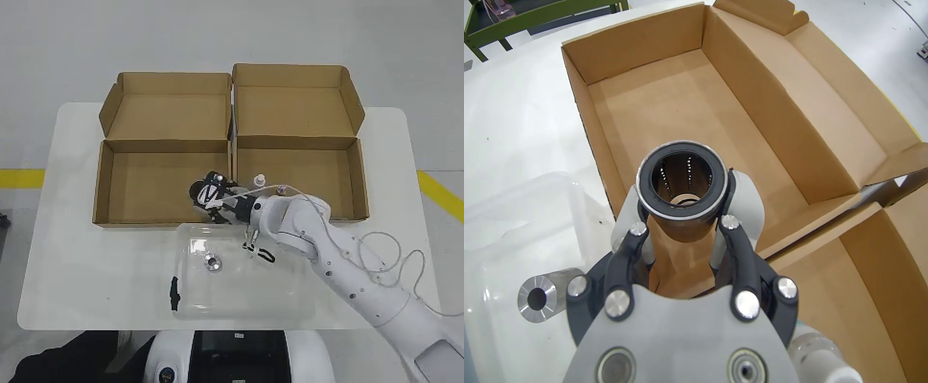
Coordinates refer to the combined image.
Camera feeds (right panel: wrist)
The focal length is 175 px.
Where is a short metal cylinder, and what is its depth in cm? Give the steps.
Location: (536, 299)
Edges: (547, 273), (556, 314)
Apparent span = √((556 - 547)² + (314 - 273)²) = 42 px
Physical span ≈ 3.4 cm
Distance = focal length · physical span / apparent span = 175 · 3.4 / 42 = 14.2 cm
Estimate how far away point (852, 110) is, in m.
0.274
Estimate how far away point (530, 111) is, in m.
0.253
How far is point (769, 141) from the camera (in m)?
0.231
